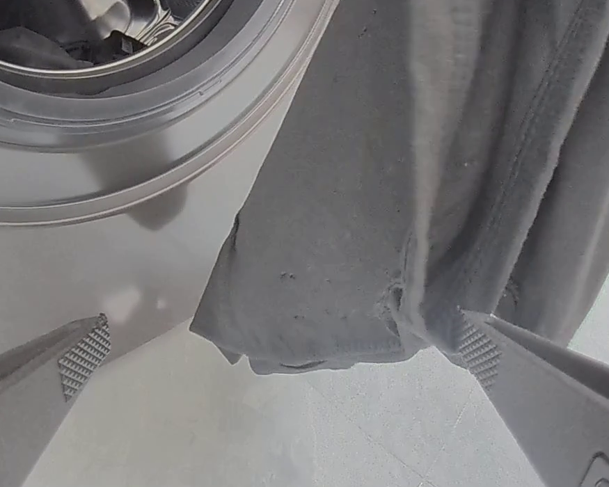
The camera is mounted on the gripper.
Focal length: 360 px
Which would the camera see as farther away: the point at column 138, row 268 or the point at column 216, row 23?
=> point at column 138, row 268
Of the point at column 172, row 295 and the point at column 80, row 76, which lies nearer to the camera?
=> point at column 80, row 76
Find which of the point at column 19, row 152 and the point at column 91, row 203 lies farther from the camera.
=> point at column 91, row 203
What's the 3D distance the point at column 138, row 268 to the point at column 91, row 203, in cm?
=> 9.4
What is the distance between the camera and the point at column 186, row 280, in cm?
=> 38.9
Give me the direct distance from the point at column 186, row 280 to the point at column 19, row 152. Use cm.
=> 23.6
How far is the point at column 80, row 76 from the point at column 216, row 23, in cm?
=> 12.7
